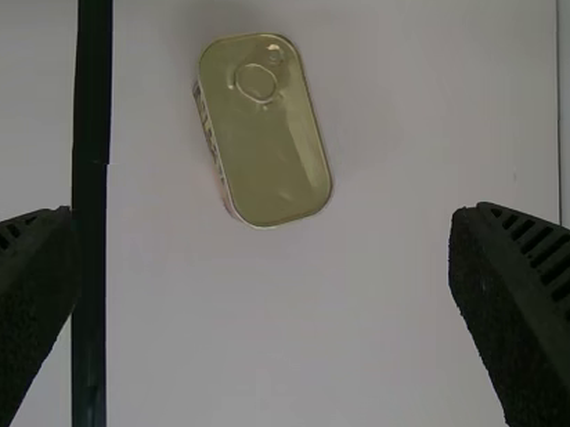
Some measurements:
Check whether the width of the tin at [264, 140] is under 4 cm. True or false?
false

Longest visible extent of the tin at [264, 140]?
I make the tin at [264, 140] about 9.9 cm.

